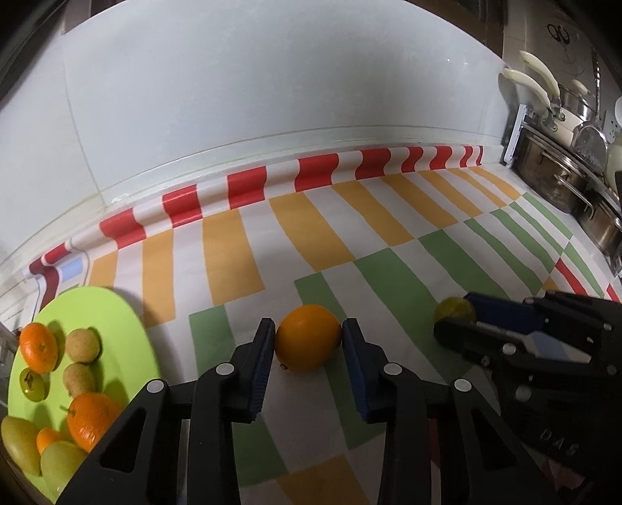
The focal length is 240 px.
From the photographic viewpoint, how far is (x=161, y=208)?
187mm

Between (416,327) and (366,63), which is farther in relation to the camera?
(366,63)

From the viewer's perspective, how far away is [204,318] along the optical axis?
5.78 inches

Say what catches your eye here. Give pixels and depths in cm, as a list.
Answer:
- striped tablecloth [389, 241]: 19.7 cm
- orange [308, 337]: 10.8 cm
- white wall [272, 97]: 18.7 cm
- lime-green plate [117, 311]: 12.5 cm

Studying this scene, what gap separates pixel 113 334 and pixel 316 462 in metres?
0.15

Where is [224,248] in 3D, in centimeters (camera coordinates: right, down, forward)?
(-7.1, -1.3, 19.2)

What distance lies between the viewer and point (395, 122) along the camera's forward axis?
257 millimetres

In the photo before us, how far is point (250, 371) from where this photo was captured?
0.08 m

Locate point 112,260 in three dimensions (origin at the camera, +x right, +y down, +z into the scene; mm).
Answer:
(-200, -3, 184)

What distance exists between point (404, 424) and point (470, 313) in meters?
0.10

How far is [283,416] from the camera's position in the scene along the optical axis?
10.7 cm

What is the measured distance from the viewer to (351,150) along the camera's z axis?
0.24 metres

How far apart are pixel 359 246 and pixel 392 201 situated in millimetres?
87

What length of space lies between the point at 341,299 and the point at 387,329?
0.04 meters

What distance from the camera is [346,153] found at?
0.23m

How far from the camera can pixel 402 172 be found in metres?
0.29

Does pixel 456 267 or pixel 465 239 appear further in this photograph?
pixel 465 239
